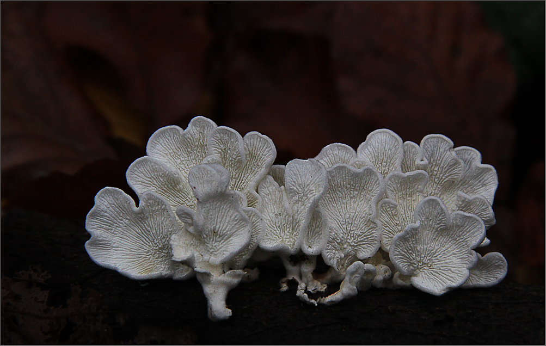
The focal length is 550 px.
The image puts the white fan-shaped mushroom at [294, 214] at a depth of 8 cm.
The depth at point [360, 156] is 9 cm.
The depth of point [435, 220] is 8 cm.
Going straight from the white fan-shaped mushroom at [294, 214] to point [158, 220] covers 2 cm.
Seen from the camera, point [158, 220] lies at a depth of 8 cm.
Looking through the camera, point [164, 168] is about 8 cm away.
